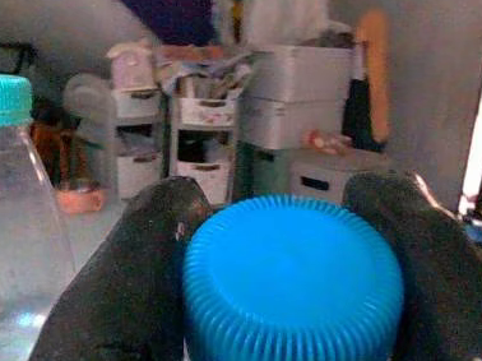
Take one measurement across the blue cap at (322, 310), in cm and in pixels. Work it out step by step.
True size ≈ 2.7 cm
Edges: (186, 310), (401, 310)
Apparent size = 401 - 186 = 215 px
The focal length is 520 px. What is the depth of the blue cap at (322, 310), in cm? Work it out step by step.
Depth = focal length * true size / apparent size = 520 * 2.7 / 215 = 6.5 cm
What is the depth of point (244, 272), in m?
0.068
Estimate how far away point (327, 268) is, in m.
0.068
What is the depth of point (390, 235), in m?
0.075
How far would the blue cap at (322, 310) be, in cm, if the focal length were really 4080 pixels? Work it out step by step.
Depth = focal length * true size / apparent size = 4080 * 2.7 / 215 = 51.2 cm
